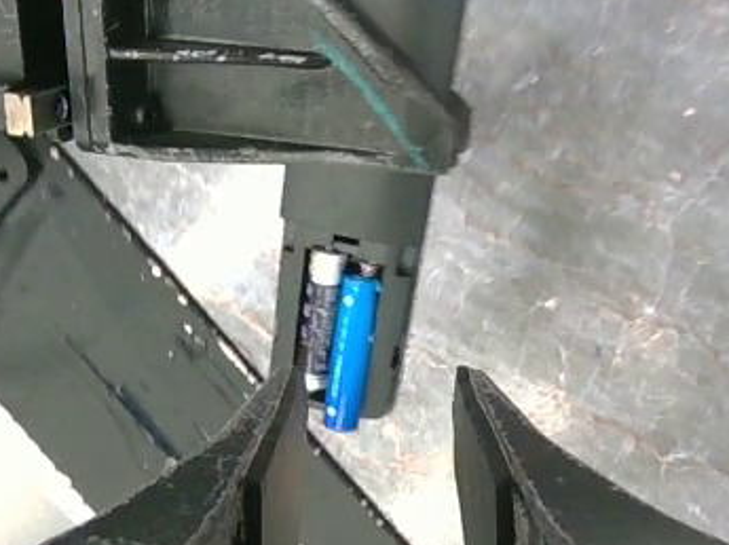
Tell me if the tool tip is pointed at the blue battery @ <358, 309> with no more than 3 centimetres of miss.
No.
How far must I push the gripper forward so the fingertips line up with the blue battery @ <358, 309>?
Looks like 5.2 centimetres.
